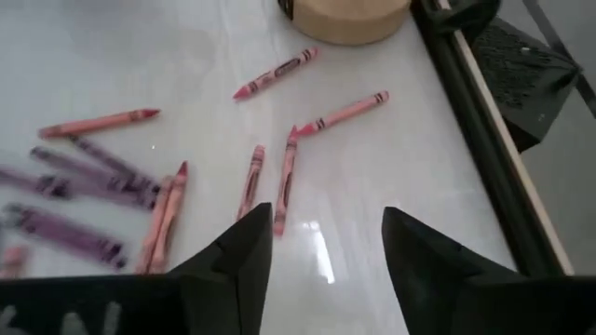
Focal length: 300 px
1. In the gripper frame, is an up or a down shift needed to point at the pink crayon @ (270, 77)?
In gripper coordinates, the vertical direction toward the pink crayon @ (270, 77) is up.
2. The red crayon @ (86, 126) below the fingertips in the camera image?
No.
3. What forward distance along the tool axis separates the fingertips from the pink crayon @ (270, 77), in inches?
Estimated 7.6 in.
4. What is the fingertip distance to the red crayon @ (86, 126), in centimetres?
The fingertips are 23.7 cm from the red crayon @ (86, 126).
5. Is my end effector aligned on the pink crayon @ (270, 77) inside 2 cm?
No.
